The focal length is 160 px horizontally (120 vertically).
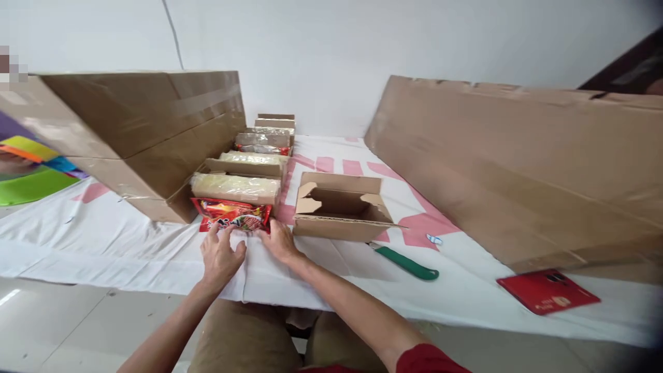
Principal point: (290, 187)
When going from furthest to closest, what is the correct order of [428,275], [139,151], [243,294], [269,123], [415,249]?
[269,123] > [415,249] > [428,275] > [243,294] > [139,151]

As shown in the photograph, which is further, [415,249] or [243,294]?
[415,249]

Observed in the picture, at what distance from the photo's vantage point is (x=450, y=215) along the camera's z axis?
1.671 ft

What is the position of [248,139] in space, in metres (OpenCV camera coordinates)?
(-0.165, -0.249, 0.640)

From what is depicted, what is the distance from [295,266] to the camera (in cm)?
33.3

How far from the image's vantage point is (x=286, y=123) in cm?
82.8

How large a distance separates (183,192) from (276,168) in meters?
0.256

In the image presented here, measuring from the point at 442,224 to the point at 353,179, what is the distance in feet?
1.204

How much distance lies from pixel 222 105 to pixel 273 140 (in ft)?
0.721

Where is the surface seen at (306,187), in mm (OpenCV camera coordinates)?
(40, 1, 391)

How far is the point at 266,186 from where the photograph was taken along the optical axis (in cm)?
39.9

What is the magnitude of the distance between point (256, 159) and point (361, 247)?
1.477 ft

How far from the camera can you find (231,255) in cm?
32.7

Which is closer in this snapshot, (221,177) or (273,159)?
(221,177)

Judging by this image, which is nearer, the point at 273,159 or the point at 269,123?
the point at 273,159

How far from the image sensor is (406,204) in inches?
22.11

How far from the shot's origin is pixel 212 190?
0.406 metres

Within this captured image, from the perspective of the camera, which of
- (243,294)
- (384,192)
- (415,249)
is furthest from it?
(384,192)

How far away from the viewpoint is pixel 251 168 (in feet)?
1.453

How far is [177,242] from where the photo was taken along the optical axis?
431 mm

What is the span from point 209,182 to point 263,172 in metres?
0.141

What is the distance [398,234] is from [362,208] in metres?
0.163

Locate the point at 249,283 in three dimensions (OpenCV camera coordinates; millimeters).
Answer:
(-86, 270, 348)
